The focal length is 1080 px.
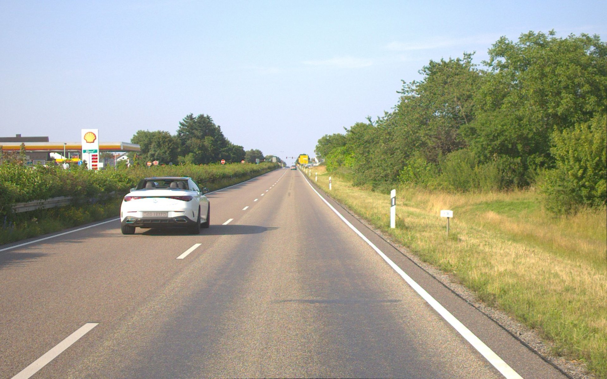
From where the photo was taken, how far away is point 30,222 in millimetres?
26082

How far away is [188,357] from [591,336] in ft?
11.9

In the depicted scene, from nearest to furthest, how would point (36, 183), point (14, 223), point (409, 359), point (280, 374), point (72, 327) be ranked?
point (280, 374) < point (409, 359) < point (72, 327) < point (14, 223) < point (36, 183)

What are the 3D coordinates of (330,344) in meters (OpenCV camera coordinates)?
(0.26, 1.39, 9.57)

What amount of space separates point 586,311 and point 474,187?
53.3 meters

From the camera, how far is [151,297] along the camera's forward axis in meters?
13.0

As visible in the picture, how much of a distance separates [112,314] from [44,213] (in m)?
17.7

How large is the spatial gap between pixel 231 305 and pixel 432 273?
5011mm

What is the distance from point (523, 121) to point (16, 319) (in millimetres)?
58507

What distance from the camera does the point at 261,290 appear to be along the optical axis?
13.9m

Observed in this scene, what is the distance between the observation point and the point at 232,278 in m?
15.5

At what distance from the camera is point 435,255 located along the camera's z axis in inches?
776

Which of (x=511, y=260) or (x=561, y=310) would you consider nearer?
(x=561, y=310)

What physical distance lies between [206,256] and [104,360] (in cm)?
1051

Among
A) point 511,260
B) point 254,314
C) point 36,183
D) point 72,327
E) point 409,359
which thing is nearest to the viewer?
point 409,359

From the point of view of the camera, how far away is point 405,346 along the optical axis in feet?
31.4

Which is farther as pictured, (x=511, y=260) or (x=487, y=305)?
(x=511, y=260)

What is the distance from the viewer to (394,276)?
15.8 m

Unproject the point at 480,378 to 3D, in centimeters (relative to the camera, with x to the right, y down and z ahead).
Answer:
(133, 142, 805)

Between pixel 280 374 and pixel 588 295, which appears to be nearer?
pixel 280 374

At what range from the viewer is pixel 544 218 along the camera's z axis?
4292 centimetres

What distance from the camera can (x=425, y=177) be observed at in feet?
224

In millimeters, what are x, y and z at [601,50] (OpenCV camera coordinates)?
(20331, -9114, 73345)
